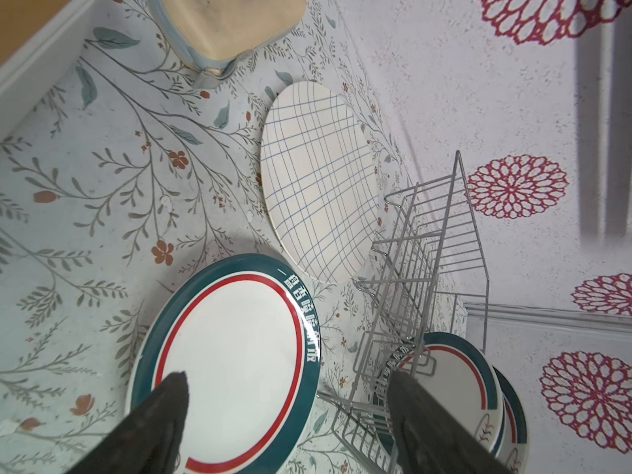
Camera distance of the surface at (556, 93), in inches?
18.6

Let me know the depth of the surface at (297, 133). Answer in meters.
0.330

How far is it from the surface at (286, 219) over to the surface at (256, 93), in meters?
0.136

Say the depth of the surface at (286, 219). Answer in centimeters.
30.2

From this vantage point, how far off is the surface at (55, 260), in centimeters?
15.1

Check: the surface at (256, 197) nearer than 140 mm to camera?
no

